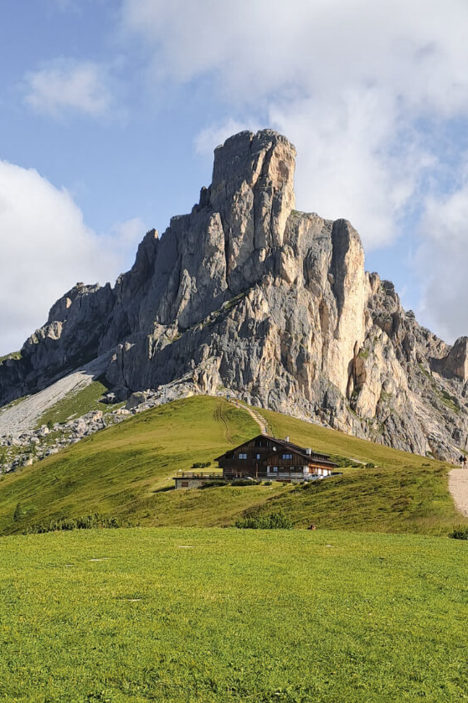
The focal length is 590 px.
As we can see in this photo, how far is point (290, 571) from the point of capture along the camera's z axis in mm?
25526

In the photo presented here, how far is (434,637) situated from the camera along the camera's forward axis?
58.7ft

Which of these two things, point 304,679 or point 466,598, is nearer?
point 304,679

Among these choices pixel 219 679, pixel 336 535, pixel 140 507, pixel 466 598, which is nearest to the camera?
pixel 219 679

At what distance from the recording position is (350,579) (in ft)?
79.7

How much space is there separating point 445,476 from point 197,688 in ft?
194

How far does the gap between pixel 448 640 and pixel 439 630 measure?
816mm

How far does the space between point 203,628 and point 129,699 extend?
451cm

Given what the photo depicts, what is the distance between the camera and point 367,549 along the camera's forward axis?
107ft

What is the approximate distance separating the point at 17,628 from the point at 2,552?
12770 mm

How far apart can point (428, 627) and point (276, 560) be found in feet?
33.2

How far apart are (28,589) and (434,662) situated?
13.1 metres

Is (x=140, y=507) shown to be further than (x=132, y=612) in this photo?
Yes

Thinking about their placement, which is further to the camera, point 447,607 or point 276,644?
point 447,607

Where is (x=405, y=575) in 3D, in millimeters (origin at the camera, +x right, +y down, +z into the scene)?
(7368, 9555, 25705)

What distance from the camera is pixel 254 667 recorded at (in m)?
15.2

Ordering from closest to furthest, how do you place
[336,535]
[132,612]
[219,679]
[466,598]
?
[219,679], [132,612], [466,598], [336,535]

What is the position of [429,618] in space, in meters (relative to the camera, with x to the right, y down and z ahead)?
(6.38, 8.65, 19.60)

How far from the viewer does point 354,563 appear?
1098 inches

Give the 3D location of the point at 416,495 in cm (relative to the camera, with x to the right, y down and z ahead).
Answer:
(1725, 1367, 5589)

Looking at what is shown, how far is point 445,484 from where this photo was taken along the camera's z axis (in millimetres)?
61189

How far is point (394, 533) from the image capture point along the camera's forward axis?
42963 millimetres

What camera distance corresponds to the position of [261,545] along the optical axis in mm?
32836
